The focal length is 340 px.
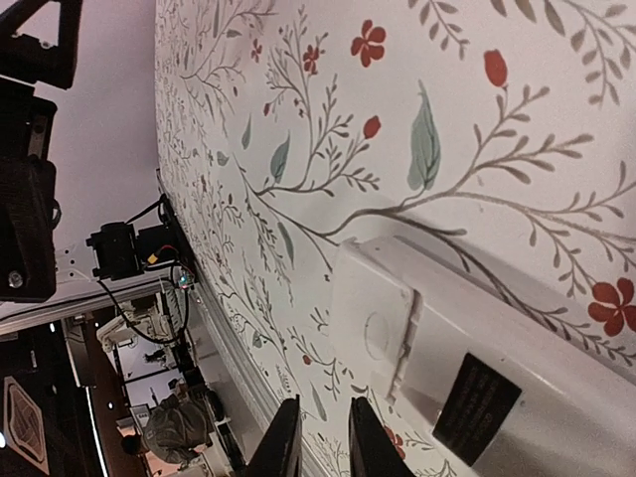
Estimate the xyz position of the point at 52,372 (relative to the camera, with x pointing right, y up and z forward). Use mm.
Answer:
(-4075, -2059, 3766)

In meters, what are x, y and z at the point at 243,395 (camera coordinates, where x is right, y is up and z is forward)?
(-0.095, -0.199, 0.389)

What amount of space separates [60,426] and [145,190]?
5.310m

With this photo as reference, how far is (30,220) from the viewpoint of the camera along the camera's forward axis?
82 millimetres

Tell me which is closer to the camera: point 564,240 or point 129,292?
point 564,240

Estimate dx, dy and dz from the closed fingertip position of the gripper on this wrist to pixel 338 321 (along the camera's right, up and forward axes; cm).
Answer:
(0.5, 2.3, 2.5)

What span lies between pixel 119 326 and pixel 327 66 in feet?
4.718

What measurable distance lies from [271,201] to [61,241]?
69.2cm

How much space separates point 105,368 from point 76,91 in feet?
15.158

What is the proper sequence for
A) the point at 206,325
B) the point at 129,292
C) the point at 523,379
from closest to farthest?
1. the point at 523,379
2. the point at 206,325
3. the point at 129,292

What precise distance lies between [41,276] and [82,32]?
0.592 meters

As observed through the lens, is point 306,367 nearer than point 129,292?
Yes

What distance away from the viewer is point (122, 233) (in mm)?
468

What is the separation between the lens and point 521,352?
6.1 cm

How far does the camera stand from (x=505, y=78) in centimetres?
6.6

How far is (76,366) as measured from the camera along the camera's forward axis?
79.8 cm

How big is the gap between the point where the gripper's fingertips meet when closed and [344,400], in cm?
8.8

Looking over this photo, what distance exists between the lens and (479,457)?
0.073 m

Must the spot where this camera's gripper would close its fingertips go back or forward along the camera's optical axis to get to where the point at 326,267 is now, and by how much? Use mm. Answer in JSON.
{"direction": "forward", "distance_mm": 63}

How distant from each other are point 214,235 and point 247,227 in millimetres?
105

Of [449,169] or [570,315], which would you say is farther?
[449,169]

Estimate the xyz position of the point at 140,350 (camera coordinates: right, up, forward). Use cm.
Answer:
(-233.6, -147.8, 384.3)

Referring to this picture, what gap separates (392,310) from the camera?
0.094 metres

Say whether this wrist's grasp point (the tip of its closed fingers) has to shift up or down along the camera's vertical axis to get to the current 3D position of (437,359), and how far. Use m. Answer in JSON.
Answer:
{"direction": "up", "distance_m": 0.021}

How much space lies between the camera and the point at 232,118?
0.714 feet

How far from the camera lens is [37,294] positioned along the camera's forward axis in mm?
108

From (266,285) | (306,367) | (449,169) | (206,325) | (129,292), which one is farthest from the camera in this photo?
(129,292)
